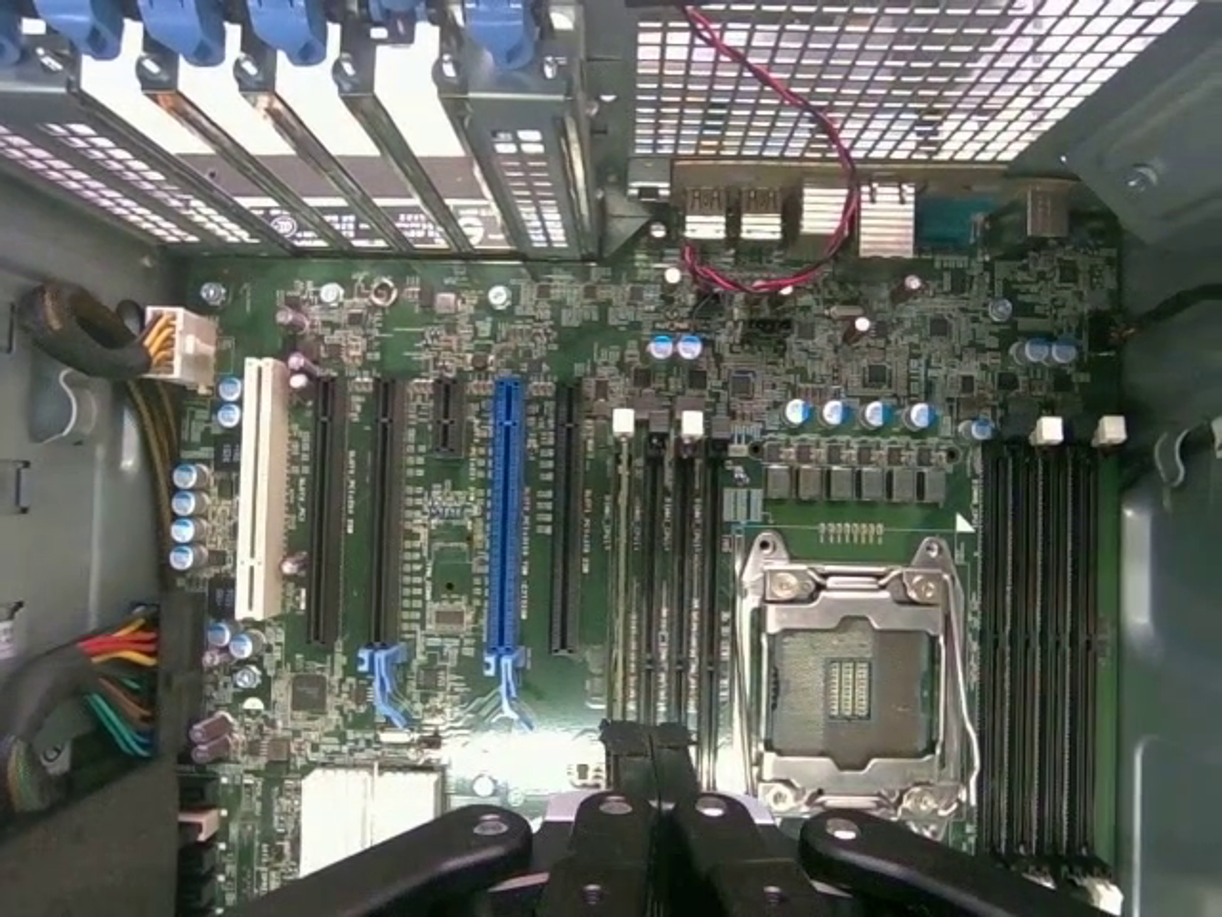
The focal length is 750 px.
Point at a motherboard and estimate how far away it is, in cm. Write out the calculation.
Location: (524, 507)
Edges: (184, 583), (1113, 536)
Span in the image = √((1113 − 184)² + (583 − 536)²) = 930 px
Physical span ≈ 31.7 cm
Distance from the camera = focal length × physical span / span in the image = 750 × 31.7 / 930 = 25.6 cm
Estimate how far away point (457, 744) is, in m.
0.25
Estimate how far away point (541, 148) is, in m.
0.17
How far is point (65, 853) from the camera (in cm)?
18.7
